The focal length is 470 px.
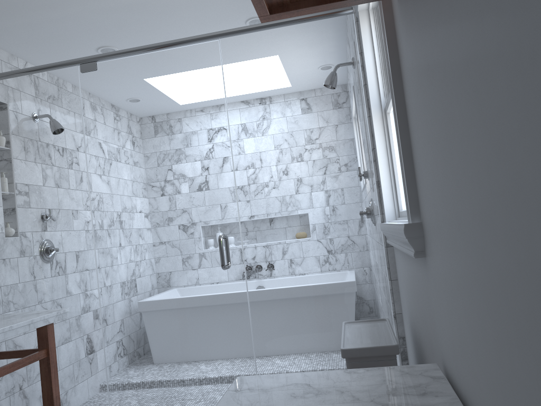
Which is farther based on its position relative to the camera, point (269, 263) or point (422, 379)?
point (269, 263)

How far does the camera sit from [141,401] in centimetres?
468

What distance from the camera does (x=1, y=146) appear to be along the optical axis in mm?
5922

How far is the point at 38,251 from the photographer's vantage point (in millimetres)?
5346

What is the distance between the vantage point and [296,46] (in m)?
6.86

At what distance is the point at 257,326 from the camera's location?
5.30m

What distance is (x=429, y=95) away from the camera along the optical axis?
37.2 inches

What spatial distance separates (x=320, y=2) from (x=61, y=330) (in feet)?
16.2

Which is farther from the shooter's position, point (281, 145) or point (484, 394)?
point (281, 145)

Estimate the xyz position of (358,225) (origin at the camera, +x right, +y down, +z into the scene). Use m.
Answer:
(1.26, 0.32, 6.67)

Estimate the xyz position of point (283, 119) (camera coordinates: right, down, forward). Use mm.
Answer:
(203, -1313, 7346)

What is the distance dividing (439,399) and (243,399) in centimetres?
44

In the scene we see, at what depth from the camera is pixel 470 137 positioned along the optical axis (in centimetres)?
69

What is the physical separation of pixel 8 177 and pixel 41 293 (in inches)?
63.4

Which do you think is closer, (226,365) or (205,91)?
(226,365)

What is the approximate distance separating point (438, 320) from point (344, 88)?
6819mm

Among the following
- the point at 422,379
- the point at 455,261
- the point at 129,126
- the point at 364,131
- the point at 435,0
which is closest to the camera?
the point at 435,0

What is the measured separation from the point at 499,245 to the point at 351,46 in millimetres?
6321

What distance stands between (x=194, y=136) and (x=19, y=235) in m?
2.91

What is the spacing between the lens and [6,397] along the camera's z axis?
471 centimetres

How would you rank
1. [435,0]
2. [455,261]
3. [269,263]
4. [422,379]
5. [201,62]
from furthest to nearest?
[201,62] → [269,263] → [422,379] → [455,261] → [435,0]

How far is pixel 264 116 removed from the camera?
737 centimetres

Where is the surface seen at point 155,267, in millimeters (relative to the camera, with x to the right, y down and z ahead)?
(-1594, 890, 6498)
